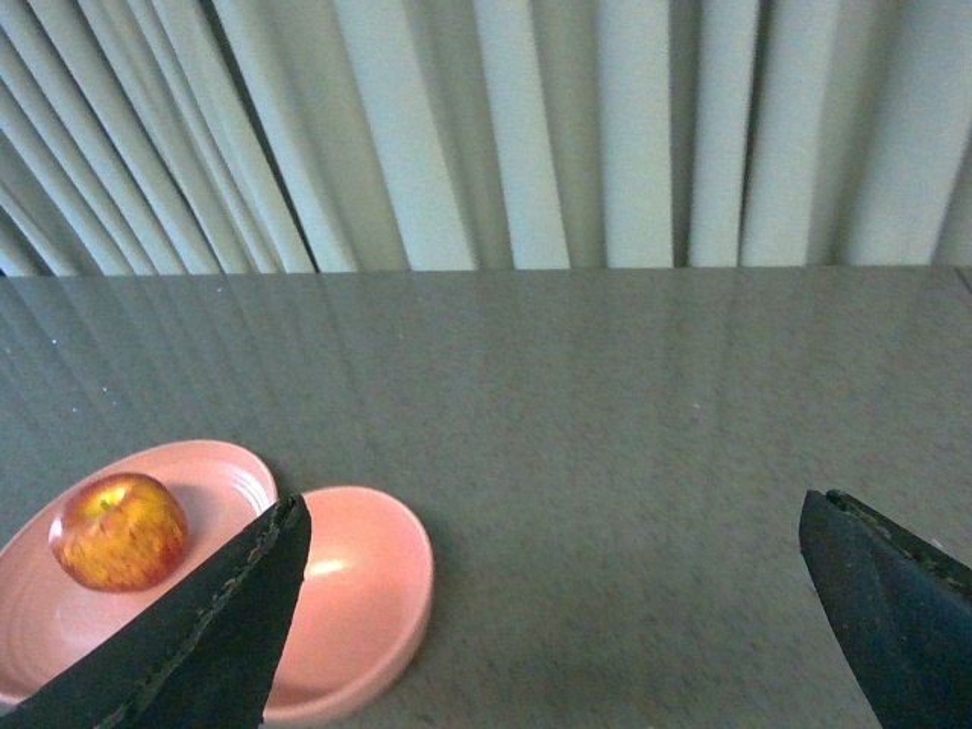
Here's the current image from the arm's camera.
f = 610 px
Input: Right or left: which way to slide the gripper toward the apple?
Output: The answer is left.
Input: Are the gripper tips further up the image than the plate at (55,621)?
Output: Yes.
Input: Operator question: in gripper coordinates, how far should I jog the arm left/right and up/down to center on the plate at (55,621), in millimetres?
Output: Move the gripper 289 mm to the left and 266 mm down.
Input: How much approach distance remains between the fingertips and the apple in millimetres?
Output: 192 mm along the approach axis.
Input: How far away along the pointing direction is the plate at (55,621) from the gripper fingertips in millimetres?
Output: 179 mm ahead.
